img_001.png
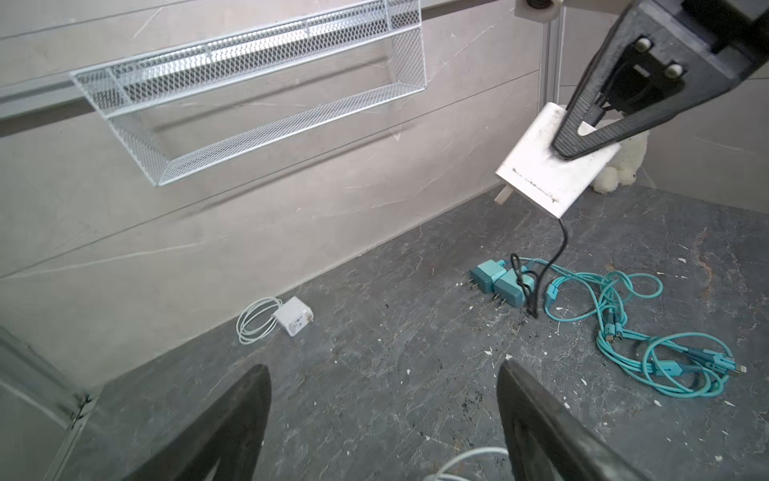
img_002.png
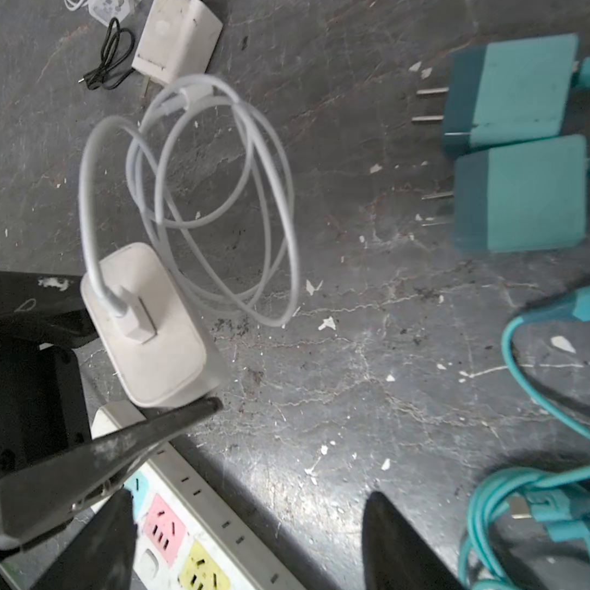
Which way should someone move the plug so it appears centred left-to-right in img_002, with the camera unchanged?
right

